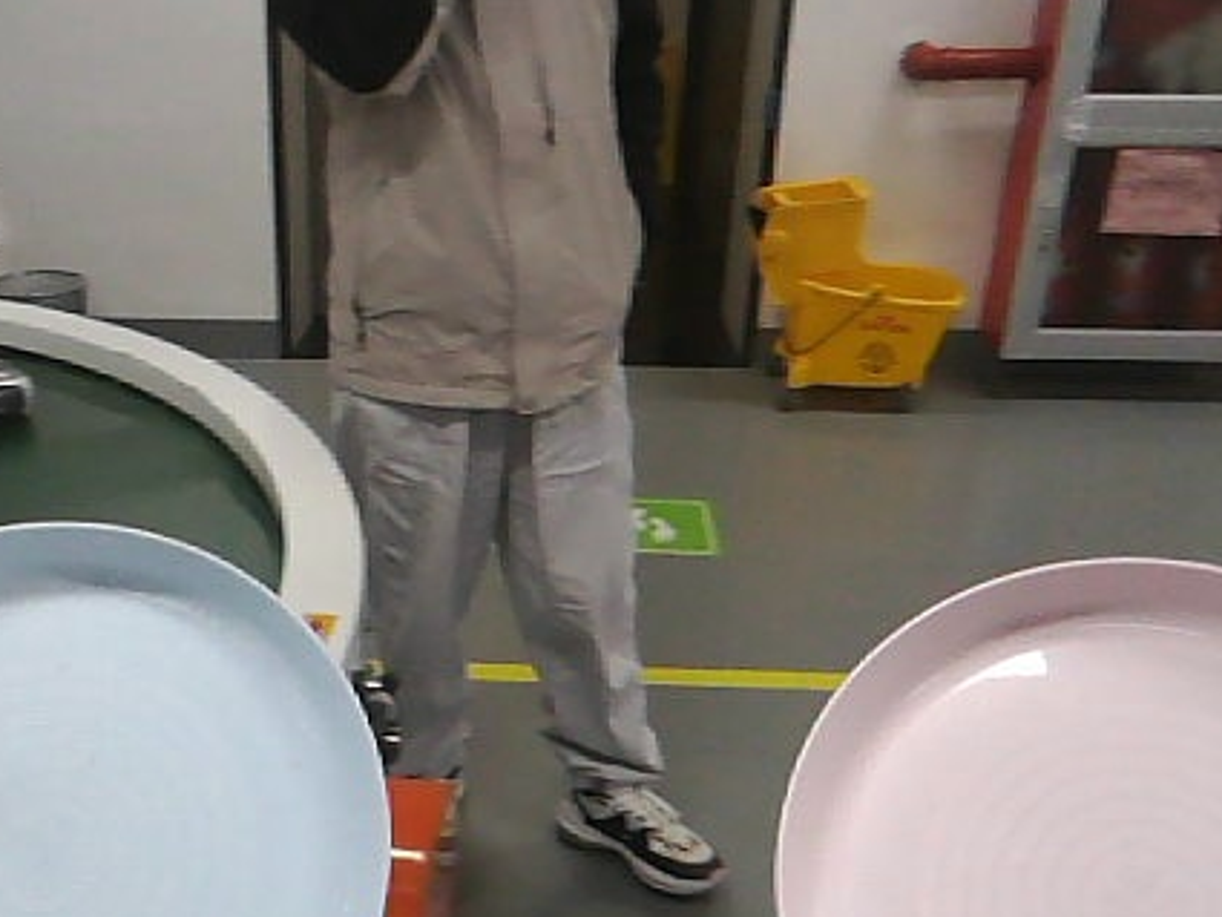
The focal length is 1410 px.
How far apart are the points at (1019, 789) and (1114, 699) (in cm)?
3.8
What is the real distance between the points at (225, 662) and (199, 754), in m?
0.029
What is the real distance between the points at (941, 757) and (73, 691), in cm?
24.9
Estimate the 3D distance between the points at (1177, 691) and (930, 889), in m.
0.088
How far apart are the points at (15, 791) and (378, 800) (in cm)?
10.1
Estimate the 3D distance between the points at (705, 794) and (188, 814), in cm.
184.0
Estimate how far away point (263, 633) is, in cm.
41.5
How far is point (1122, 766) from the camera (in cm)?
38.7
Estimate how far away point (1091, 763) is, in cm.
39.0
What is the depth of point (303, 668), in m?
0.411
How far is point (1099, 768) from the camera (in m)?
0.389
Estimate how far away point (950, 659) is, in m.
0.411
